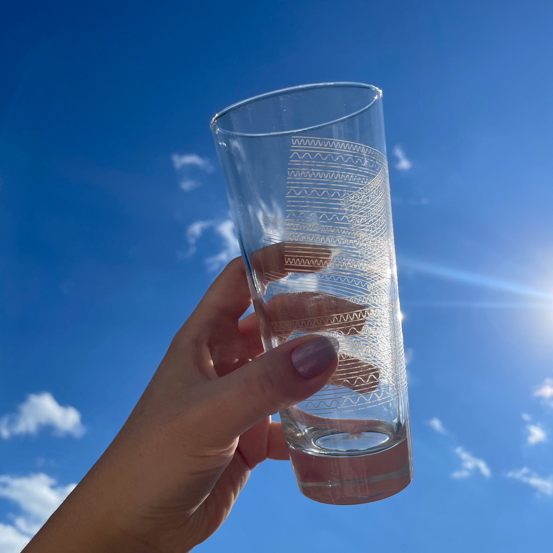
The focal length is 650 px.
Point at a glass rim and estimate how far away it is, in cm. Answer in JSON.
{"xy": [294, 89], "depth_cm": 24.6}
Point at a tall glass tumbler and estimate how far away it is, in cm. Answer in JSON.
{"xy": [324, 275], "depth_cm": 25.0}
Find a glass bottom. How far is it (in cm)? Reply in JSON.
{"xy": [350, 461], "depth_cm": 25.2}
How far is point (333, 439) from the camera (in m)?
0.254
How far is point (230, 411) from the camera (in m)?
0.255
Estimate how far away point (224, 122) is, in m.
0.253
